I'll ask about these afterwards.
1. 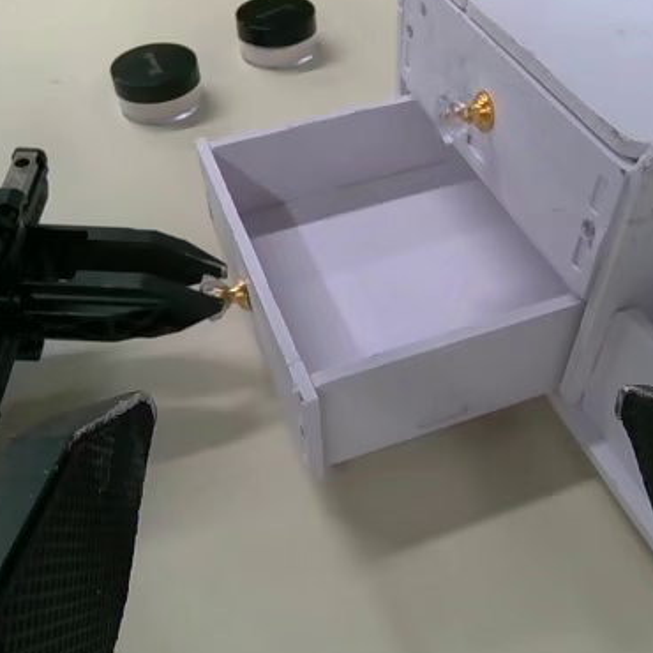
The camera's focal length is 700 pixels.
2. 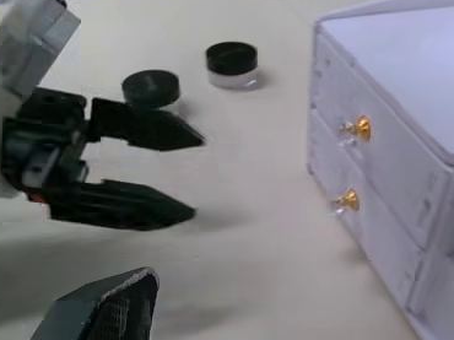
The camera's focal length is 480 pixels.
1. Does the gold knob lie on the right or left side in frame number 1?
Right.
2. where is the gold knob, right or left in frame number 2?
Right.
